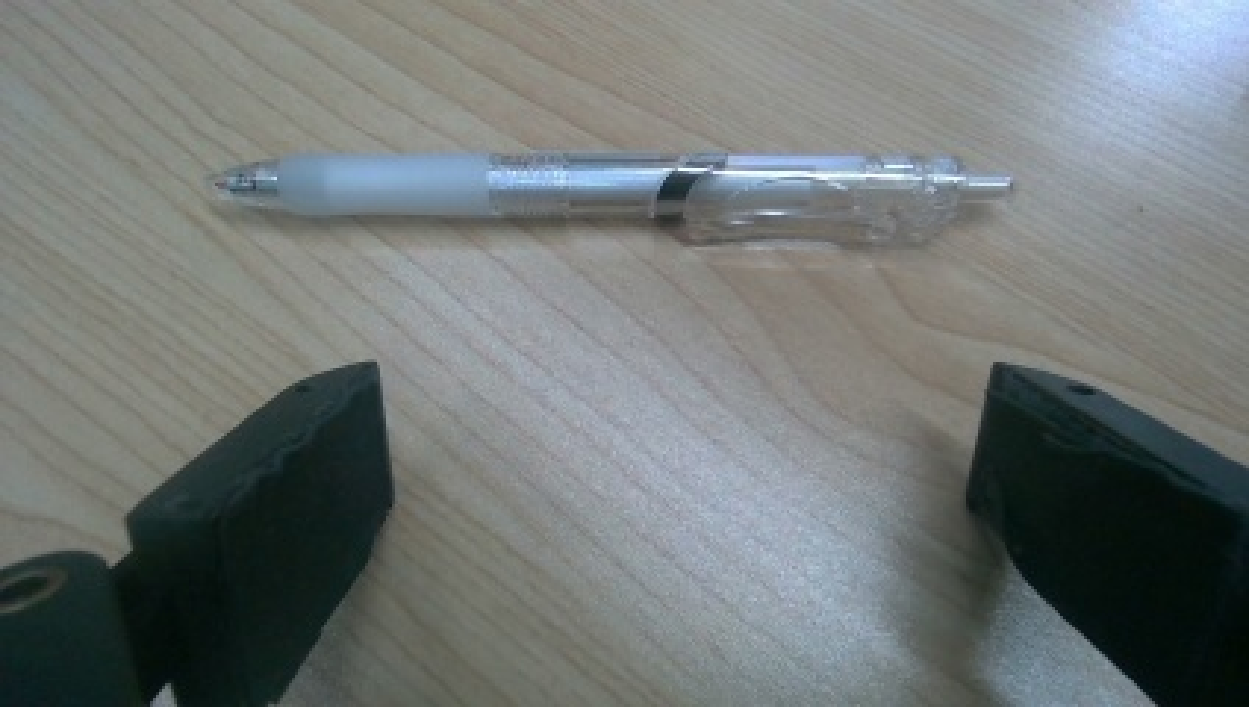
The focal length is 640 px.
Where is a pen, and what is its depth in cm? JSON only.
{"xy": [620, 187], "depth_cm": 11.6}
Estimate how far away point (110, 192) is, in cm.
12.7
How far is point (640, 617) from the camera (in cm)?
9.1
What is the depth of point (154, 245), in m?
0.121
